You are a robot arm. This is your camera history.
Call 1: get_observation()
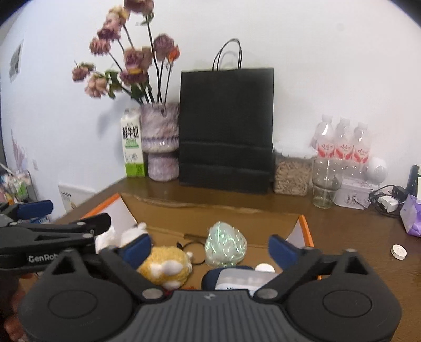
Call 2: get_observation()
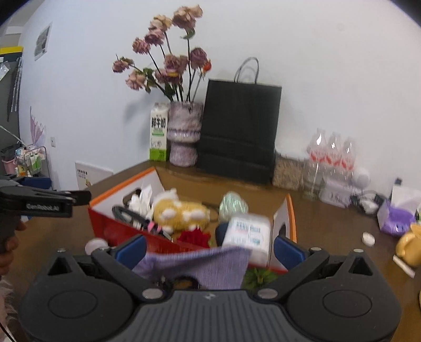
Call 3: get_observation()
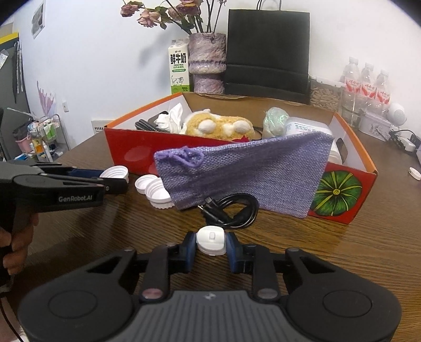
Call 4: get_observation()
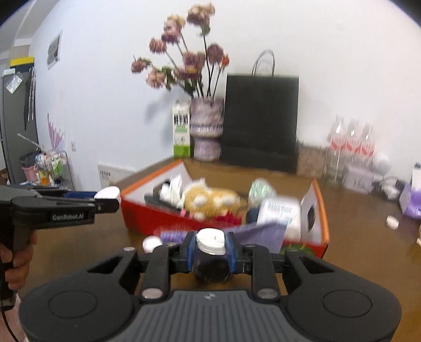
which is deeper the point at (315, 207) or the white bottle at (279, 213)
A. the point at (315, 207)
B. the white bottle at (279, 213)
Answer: A
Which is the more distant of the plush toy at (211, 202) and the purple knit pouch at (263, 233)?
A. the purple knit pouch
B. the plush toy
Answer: B
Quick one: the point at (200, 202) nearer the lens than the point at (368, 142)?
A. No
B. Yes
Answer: B
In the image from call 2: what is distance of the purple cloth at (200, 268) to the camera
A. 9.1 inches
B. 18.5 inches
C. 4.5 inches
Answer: A
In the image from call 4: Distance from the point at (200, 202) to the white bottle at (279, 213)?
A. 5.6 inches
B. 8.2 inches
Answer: A
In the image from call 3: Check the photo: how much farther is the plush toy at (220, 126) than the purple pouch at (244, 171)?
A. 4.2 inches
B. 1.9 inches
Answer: A
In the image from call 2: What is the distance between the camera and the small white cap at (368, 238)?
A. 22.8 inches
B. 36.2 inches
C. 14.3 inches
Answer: C
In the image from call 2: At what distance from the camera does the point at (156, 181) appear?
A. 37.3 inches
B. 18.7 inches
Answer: B
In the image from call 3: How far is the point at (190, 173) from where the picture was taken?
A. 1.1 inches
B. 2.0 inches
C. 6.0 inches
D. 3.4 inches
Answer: C
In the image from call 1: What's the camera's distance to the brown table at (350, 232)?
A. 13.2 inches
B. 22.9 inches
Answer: A
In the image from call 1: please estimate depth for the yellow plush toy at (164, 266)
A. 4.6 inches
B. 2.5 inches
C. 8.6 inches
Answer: C
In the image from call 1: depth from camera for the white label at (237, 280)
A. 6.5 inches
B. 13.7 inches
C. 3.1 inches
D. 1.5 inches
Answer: A
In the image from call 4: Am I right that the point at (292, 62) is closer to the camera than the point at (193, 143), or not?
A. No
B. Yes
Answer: B
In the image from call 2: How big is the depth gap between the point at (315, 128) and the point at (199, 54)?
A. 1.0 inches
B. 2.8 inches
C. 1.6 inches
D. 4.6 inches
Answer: D
